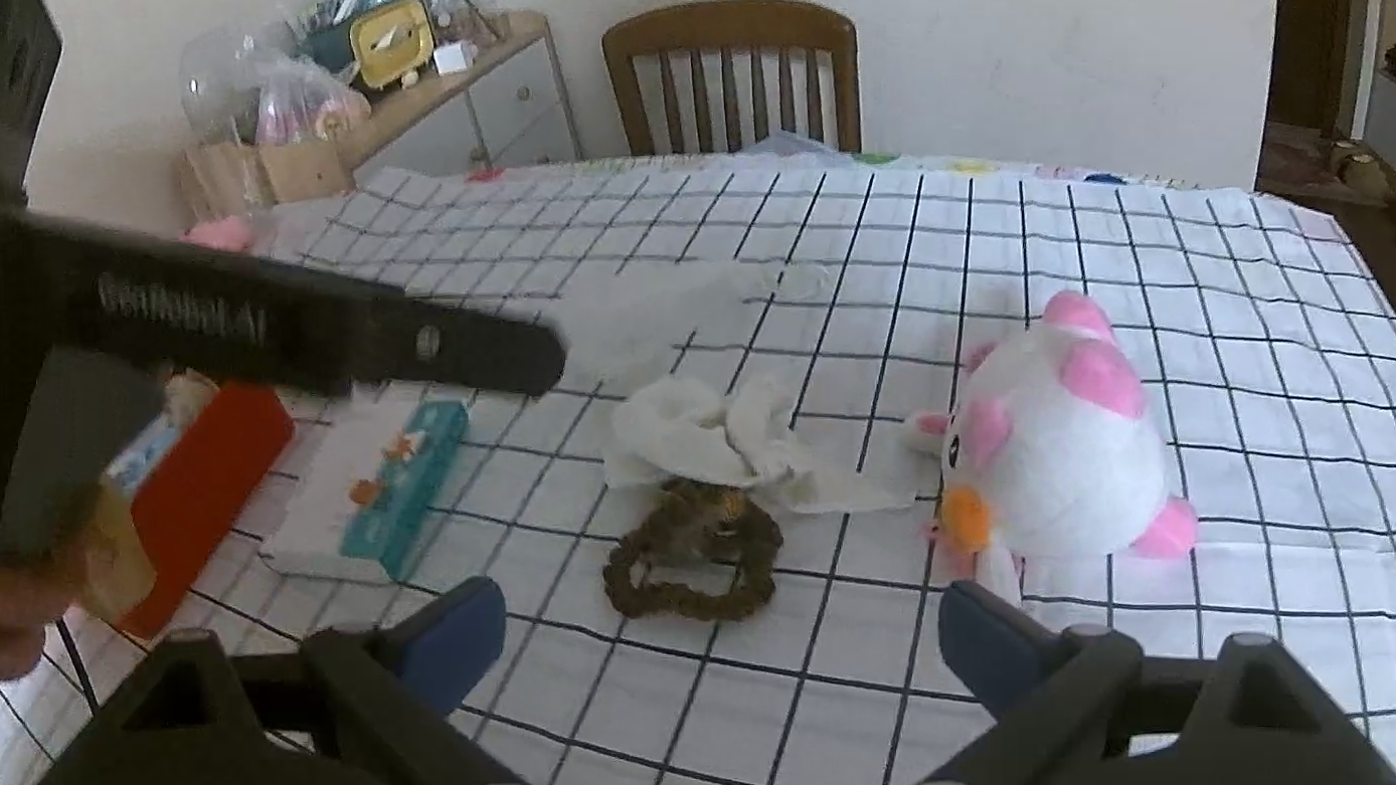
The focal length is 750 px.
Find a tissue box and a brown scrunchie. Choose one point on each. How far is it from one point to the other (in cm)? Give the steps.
Tissue box: at (353, 520), depth ≈ 33.3 cm
Brown scrunchie: at (700, 520), depth ≈ 29.6 cm
Difference across the image ≈ 17.2 cm
Depth difference = 33.3 - 29.6 = 3.7 cm
Distance = sqrt(difference across the image^2 + depth difference^2) = sqrt(17.2^2 + 3.7^2) = 17.6 cm
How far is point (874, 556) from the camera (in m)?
0.302
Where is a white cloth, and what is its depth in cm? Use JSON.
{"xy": [678, 424], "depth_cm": 31.1}
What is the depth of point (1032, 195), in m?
0.507
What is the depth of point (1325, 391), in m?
0.317
